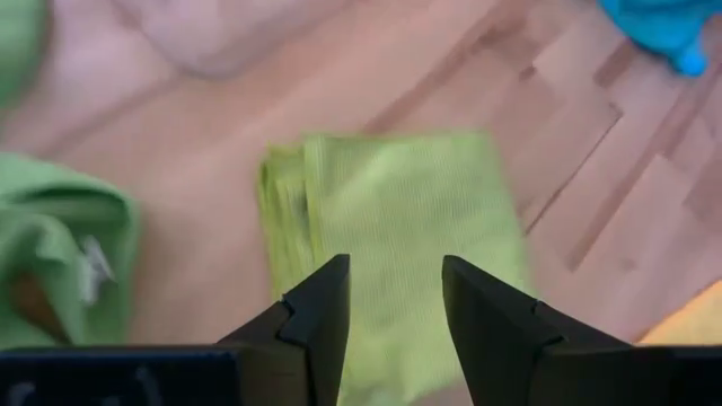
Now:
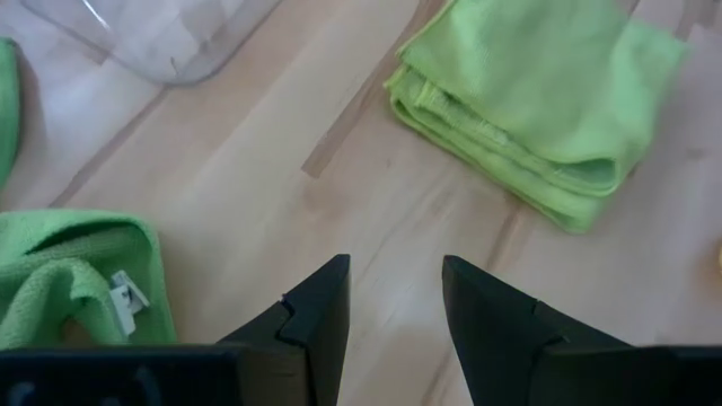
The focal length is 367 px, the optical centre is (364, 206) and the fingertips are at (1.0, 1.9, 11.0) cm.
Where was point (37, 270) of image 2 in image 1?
[15, 221]
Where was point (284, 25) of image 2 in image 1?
[312, 43]
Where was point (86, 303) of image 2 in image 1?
[52, 264]
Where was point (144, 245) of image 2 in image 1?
[124, 221]
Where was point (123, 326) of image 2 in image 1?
[83, 295]
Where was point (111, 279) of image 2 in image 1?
[82, 246]
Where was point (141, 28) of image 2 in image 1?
[177, 8]
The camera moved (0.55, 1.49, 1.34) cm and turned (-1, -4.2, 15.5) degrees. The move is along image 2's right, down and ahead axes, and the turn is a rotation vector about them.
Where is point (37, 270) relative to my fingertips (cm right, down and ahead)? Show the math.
Match in image 1: (15, 221)
Lens distortion: small
With the camera's turn undone = (15, 221) rotated by (1, 4.2, -15.5) degrees = (78, 297)
Parallax in x = 78 − 37 = 41 px
Pixels from centre = 78 − 364 = -286 px
Depth = (focal length × move right − pixels from centre × move ahead) / parallax = (367 × 0.55 − (-286) × 1.34) / 41 = (201.85 − (-383.24)) / 41 = 585.09 / 41 = 14.3 cm
Right of the camera ≈ -12.9 cm
Down from the camera ≈ 2.5 cm
From the fingertips = (right, down, depth) − fingertips = (-12.9, 2.5, 14.3) − (1.0, 1.9, 11.0) = (-13.9, 0.6, 3.3) cm
Between the fingers? no
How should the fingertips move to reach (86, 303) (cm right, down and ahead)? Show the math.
Match in image 1: (52, 264)
Lens distortion: small
With the camera's turn undone = (52, 264) rotated by (1, 4.2, -15.5) degrees = (120, 328)
Parallax in x = 120 − 86 = 34 px
Pixels from centre = 120 − 364 = -244 px
Depth = (focal length × move right − pixels from centre × move ahead) / parallax = (367 × 0.55 − (-244) × 1.34) / 34 = (201.85 − (-326.96)) / 34 = 528.81 / 34 = 15.6 cm
Right of the camera ≈ -12.0 cm
Down from the camera ≈ 4.2 cm
From the fingertips = (right, down, depth) − fingertips = (-12.0, 4.2, 15.6) − (1.0, 1.9, 11.0) = (-13.0, 2.3, 4.6) cm
Between the fingers? no
